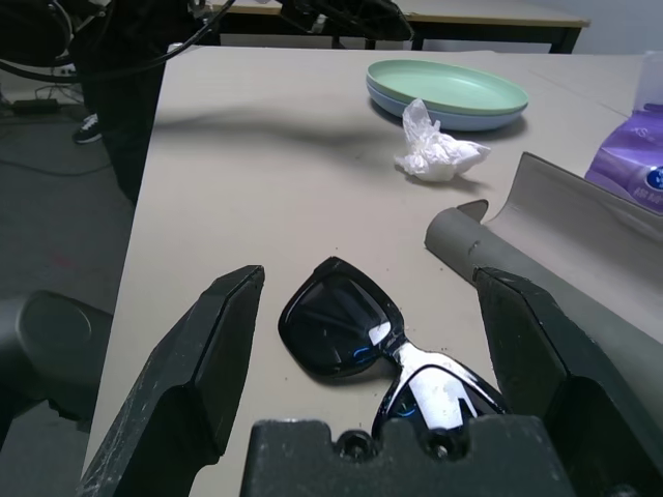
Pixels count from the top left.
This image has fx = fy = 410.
What depth does the camera see point 601,432 at?
A. 15.0 cm B. 7.1 cm C. 1.6 cm D. 3.4 cm
B
What depth does the camera see point 33,316 at?
A. 61.5 cm B. 32.0 cm
B
What depth does the camera see point 525,380 at?
A. 9.1 cm B. 19.3 cm
A
